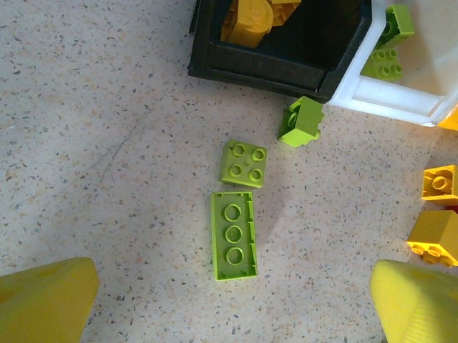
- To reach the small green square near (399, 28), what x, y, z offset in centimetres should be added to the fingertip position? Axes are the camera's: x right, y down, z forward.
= (16.5, -17.3, 17.5)
